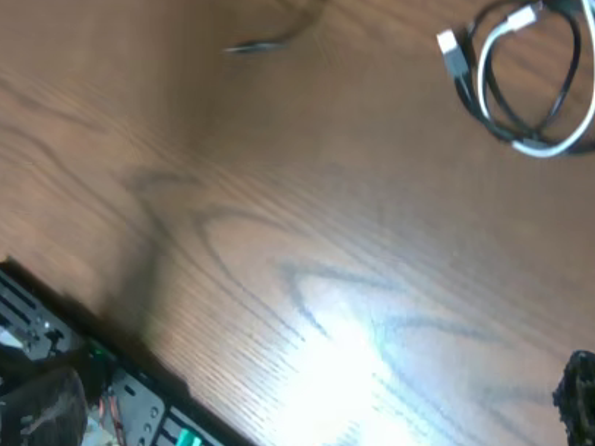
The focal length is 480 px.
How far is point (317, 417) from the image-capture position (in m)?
0.418

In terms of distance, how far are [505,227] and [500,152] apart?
0.189 feet

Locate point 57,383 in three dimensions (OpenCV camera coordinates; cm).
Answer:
(-4.4, 2.9, 8.7)

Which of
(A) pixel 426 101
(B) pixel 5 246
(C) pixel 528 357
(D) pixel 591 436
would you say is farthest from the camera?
(B) pixel 5 246

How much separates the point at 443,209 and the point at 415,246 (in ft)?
0.121

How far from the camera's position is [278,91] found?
1.454 feet

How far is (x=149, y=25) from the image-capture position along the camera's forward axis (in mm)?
508

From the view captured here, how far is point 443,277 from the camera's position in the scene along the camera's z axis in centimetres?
37.7

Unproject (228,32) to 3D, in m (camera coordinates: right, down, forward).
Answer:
(-0.066, -0.185, 0.468)

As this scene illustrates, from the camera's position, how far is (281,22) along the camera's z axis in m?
0.444

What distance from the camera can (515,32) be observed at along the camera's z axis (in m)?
0.361

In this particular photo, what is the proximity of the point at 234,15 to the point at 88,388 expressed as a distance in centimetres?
38.9

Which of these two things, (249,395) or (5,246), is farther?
(5,246)

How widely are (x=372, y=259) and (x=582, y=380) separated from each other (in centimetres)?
31.6

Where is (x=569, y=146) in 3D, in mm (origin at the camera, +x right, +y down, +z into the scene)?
(199, -56, 341)

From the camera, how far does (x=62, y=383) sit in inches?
3.51

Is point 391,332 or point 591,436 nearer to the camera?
point 591,436

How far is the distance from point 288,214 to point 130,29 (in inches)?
10.90

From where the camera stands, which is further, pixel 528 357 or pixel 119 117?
pixel 119 117

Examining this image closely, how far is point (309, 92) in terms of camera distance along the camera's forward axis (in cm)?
43.0

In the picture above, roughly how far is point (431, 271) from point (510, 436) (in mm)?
138

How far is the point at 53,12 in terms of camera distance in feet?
1.868

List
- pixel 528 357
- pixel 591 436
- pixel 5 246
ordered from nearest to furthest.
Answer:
pixel 591 436, pixel 528 357, pixel 5 246
